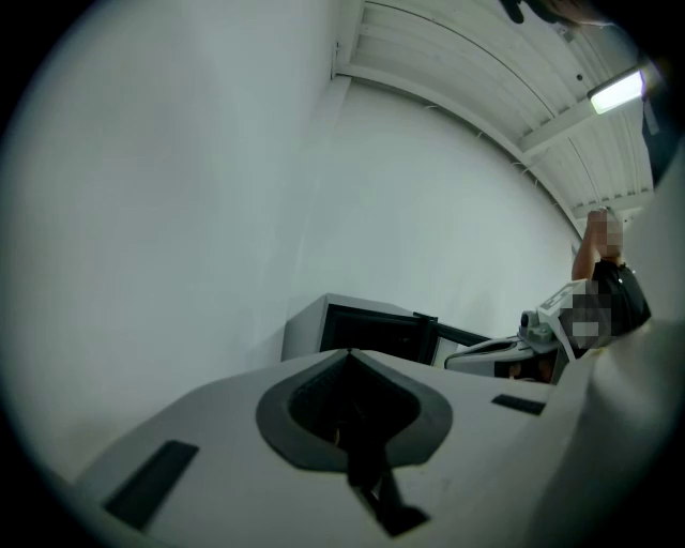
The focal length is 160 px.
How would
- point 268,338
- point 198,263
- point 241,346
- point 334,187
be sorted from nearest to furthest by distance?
point 198,263 → point 241,346 → point 268,338 → point 334,187

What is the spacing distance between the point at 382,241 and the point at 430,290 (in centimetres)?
41.9

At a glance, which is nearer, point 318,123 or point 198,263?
point 198,263

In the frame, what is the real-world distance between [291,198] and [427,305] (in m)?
0.983

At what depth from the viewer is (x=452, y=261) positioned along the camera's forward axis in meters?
0.930

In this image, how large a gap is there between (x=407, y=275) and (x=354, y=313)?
51.4cm

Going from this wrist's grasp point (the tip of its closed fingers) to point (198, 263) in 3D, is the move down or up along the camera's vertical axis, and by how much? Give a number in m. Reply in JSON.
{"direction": "up", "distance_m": 0.074}

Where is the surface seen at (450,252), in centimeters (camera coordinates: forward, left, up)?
(92.9, -65.6, 12.6)

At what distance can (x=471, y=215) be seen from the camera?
3.134 feet

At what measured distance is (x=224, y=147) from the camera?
304 millimetres

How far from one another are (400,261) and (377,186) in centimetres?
46.4

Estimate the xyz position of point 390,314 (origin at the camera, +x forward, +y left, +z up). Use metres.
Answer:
(0.528, -0.145, -0.144)

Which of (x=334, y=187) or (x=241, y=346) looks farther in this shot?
(x=334, y=187)

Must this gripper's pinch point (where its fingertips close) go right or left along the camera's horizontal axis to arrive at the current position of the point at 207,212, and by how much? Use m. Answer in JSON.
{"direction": "left", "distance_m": 0.368}

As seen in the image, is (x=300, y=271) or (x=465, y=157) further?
(x=465, y=157)

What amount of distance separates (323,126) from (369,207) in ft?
2.095

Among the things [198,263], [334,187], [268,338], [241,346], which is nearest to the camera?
[198,263]

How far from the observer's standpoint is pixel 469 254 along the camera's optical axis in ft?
3.106

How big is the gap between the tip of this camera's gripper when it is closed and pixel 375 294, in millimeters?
782

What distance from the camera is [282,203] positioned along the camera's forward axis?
0.774 m

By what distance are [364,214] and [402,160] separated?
1.621 ft

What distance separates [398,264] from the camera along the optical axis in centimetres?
89.1

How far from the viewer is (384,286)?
0.881 m

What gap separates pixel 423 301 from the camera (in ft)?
2.967

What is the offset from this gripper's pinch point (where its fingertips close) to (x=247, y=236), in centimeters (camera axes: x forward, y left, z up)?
(45.4, 39.4, 19.3)

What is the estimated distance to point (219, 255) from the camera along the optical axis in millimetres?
420

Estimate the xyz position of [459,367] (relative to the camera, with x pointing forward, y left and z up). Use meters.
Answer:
(0.160, -0.140, -0.119)
